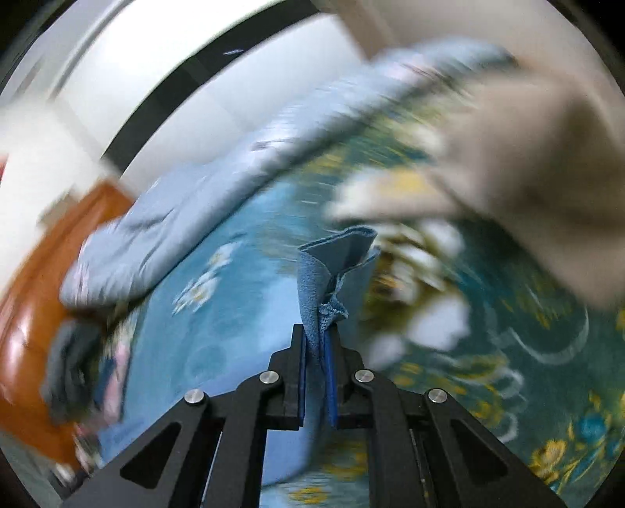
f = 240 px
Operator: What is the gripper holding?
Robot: It is pinching a piece of blue fabric between its fingers.
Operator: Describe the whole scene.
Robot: A two-fingered black gripper is in front of a bed-like surface covered in floral fabric in blues and greens. A rolled pale blue quilt lies across the back, and a blurry beige cloth is on the right. An orange-brown leather-like piece is visible on the left, with a white and black panel behind.
Operator: Tell me the distance from the camera to the pale blue quilt at (219, 187). Use a full sentence.
Robot: From the look of it, the pale blue quilt at (219, 187) is 602 millimeters from the camera.
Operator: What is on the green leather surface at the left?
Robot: It's orange-brown, not green; dark gray cloth lies against it.
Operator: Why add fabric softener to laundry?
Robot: To make clothes softer and reduce static.
Operator: Length of the straight line joining pixel (390, 389) and pixel (289, 316)? Use a full sentence.
Robot: Going straight from pixel (390, 389) to pixel (289, 316) covers 198 millimeters.
Operator: Can you measure pixel (138, 290) to the pale blue quilt at (219, 187)? Use a full sentence.
Robot: The vector from pixel (138, 290) to the pale blue quilt at (219, 187) has a length of 450 millimeters.
Operator: Range to pixel (127, 158)? Use a full sentence.
Robot: The distance from the camera to pixel (127, 158) is 1364 millimeters.
